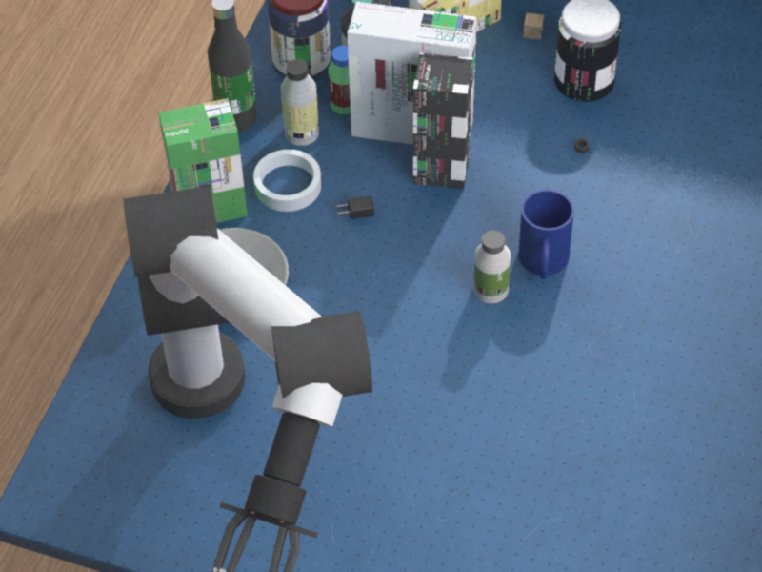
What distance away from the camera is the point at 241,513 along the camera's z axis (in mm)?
2072

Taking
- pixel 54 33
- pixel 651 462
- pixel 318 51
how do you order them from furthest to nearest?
pixel 54 33 > pixel 318 51 > pixel 651 462

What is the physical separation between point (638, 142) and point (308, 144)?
0.475 meters

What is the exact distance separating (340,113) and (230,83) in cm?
18.5

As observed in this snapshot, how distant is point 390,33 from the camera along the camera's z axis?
2.509 metres

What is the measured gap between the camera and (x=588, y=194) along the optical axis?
8.558ft

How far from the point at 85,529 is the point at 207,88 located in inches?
65.90

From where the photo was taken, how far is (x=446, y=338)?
8.078ft

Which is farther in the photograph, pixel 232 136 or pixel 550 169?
pixel 550 169

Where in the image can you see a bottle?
(299, 104)

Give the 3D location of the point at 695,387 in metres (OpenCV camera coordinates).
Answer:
(0.409, 0.132, 2.409)

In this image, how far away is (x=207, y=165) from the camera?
2.489 meters

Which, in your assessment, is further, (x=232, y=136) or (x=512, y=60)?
(x=512, y=60)

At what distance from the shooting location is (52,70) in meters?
3.852

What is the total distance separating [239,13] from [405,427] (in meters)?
1.769

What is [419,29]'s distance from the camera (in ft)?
8.248

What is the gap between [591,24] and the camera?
2.616 metres

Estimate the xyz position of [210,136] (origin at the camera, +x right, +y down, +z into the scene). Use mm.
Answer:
(-226, -197, 2447)
